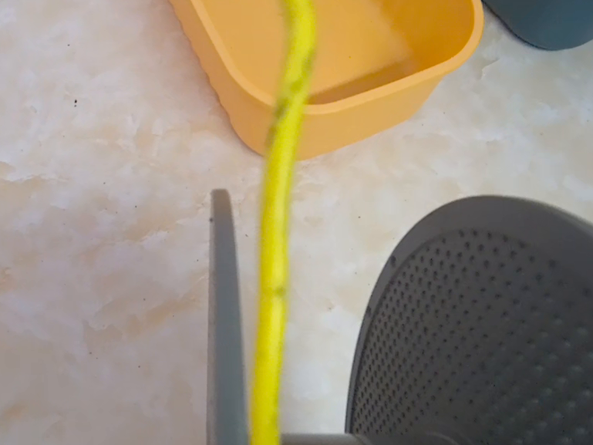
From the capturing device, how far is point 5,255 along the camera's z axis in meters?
0.290

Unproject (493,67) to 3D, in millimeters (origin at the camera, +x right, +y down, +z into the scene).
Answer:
(140, -102, 421)

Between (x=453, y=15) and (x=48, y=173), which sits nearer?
(x=48, y=173)

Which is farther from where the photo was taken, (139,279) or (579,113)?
(579,113)

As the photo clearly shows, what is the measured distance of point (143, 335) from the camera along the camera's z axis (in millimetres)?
285

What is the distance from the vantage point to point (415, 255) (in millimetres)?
158

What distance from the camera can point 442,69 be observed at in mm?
321

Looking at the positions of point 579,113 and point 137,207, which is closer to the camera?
point 137,207

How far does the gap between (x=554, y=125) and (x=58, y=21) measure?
35.9cm

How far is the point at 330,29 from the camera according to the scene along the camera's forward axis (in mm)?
405

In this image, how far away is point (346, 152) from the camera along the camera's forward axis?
1.199ft

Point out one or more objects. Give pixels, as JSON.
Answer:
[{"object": "yellow wire", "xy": [274, 280]}]

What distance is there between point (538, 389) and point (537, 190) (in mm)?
300

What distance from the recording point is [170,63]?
0.373 m

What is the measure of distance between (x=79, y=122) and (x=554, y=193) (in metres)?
0.320

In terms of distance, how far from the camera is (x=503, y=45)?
1.417 ft

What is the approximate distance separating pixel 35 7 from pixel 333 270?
0.912ft

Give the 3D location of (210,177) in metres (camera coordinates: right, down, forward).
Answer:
(-0.058, -0.026, 0.338)
